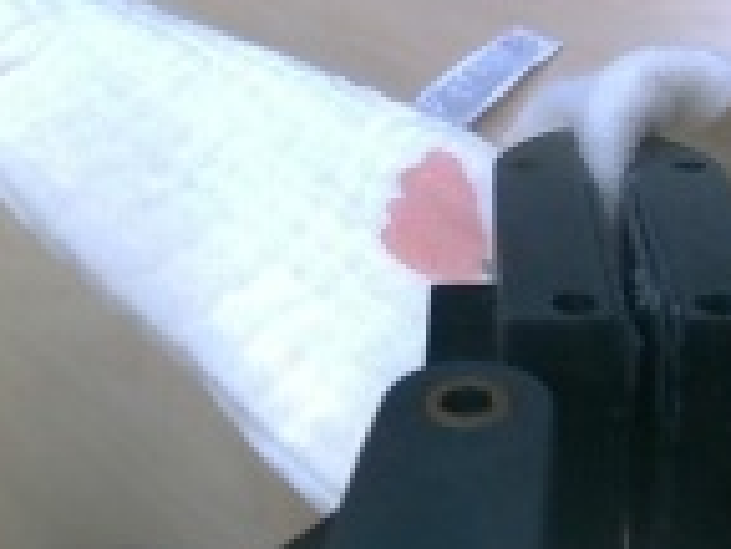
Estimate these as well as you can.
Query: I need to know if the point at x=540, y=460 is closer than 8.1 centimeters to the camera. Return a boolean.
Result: True
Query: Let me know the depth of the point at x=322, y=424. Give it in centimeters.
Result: 13.2 centimeters.
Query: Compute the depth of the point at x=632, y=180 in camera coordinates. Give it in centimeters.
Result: That's 9.9 centimeters.
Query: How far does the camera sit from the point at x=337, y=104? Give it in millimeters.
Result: It's about 162 millimeters away.
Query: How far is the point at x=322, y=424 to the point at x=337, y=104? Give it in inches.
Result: My estimate is 2.1 inches.
